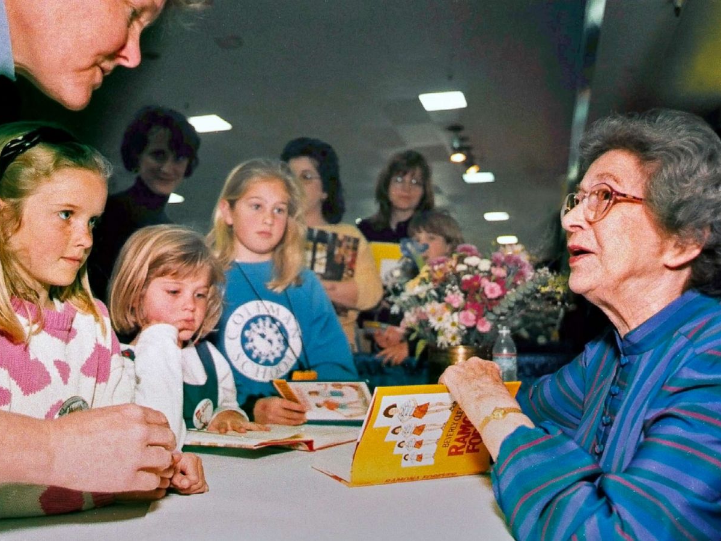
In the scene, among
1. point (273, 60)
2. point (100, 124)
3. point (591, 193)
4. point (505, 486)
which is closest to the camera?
point (505, 486)

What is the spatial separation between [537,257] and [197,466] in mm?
1546

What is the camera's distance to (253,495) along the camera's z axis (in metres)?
1.30

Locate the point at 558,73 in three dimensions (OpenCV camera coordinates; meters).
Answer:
(0.79, -0.78, 2.60)

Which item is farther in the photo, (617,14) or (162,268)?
(617,14)

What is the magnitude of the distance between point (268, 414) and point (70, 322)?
0.78 m

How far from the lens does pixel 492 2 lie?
2.41 metres

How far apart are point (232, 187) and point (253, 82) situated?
1.19ft

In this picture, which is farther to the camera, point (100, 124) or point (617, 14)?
point (617, 14)

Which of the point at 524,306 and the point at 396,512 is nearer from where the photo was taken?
the point at 396,512

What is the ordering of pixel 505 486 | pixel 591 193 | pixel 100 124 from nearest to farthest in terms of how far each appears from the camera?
pixel 505 486
pixel 591 193
pixel 100 124

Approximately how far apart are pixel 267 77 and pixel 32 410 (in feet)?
4.35

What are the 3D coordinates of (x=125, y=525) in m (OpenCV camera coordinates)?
(-0.40, 0.43, 1.11)

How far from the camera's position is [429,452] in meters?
1.39

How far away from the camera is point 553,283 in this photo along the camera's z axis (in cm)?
236

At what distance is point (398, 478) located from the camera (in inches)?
54.5

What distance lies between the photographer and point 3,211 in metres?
1.30

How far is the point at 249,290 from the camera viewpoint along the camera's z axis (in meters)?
2.10

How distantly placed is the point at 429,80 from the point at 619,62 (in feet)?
2.80

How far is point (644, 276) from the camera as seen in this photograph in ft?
4.28

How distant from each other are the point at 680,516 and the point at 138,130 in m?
1.64

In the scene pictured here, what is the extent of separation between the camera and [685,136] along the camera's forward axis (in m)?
1.29

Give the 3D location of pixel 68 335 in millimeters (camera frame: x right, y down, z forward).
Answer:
(-625, 138, 1400)
